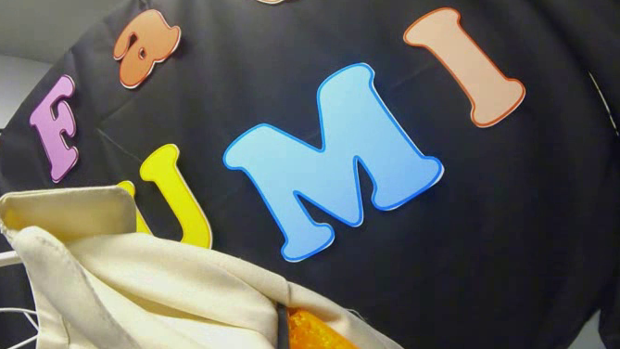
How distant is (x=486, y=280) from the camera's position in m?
0.543

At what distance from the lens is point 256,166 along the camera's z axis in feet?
1.937

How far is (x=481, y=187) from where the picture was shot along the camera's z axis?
54.3 cm

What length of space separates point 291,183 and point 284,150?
74 mm

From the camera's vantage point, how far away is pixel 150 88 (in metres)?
0.633

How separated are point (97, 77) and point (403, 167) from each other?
2.787 ft

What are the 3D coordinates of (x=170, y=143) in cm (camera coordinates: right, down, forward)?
(-31.9, -8.1, 62.2)

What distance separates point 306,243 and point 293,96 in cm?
34.0

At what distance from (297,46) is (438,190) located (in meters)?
0.448

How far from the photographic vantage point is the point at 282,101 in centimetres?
59.1

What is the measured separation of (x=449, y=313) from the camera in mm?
550

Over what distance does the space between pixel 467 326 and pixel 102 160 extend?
1040 mm

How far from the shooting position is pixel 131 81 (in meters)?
0.640

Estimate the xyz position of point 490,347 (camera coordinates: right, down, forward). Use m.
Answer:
(0.498, 0.509, 0.544)

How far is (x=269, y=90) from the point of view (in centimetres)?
59.5

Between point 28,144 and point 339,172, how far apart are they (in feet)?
3.456

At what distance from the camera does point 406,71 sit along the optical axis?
1.834 feet

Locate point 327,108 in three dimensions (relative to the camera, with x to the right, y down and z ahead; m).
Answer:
(0.037, -0.149, 0.577)
